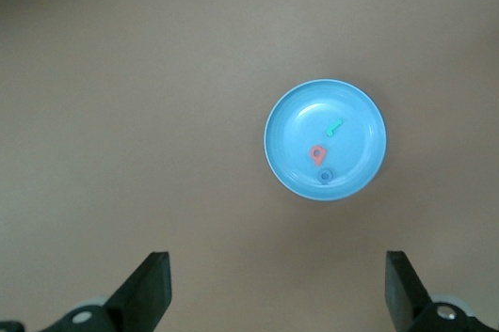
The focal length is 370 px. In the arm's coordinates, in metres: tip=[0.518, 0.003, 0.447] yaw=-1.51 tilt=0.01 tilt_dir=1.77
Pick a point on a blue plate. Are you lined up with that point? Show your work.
Blue plate: at (325, 140)
Where the gripper would land: (299, 135)
Offset right in the image ≈ 0.043 m
Offset up in the image ≈ -0.010 m
Image right, in the arm's axes = (cos(yaw), sin(yaw)) = (cos(-1.51), sin(-1.51)) = (0.061, -0.998)
Image up, in the arm's axes = (-sin(yaw), cos(yaw)) = (0.998, 0.061)
Move = offset right * image right + offset up * image up = 0.043 * (0.061, -0.998) + (-0.010) * (0.998, 0.061) = (-0.007, -0.044) m
New position = tip + move = (0.518, 0.003) + (-0.007, -0.044) = (0.511, -0.041) m
Length of the move = sqrt((-0.007)^2 + (-0.044)^2) = 0.045 m
Lined up (within 0.02 m)? 0.045 >= 0.02, so no
